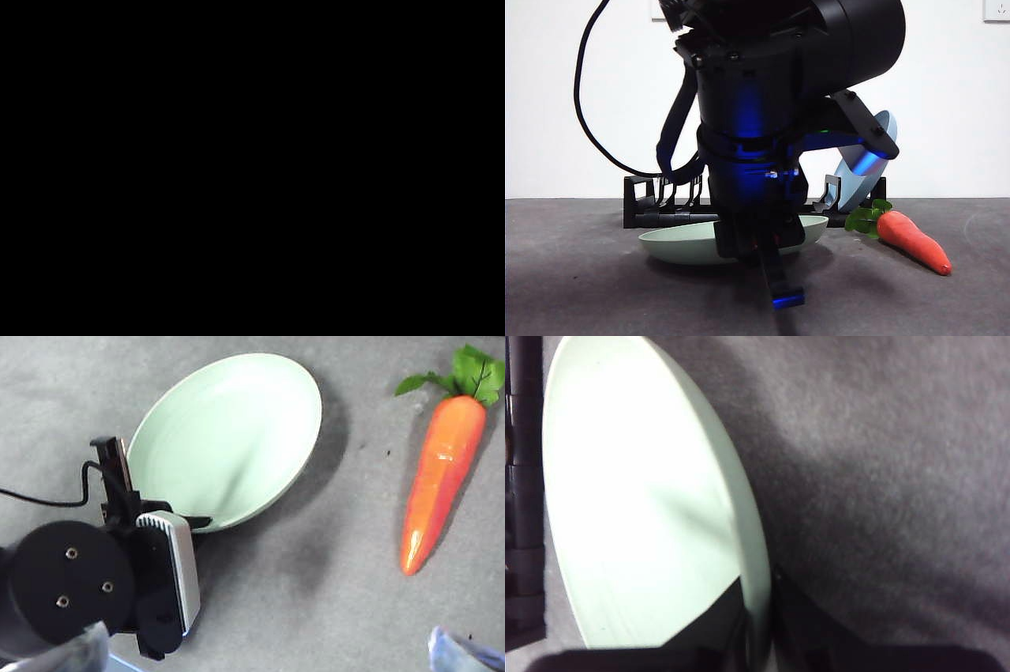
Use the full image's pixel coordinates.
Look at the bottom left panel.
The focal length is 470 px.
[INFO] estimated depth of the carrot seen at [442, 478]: 349mm
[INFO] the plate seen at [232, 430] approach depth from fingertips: 365mm
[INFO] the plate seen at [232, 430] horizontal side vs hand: Left
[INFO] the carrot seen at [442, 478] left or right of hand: Right
